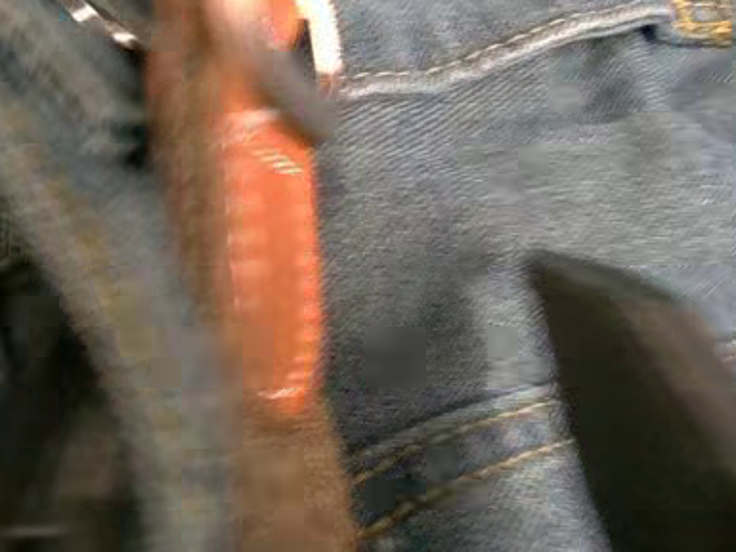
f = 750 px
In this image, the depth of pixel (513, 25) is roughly 13 centimeters.
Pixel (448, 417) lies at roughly 11 centimeters from the camera.
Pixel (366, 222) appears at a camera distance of 11 centimeters.
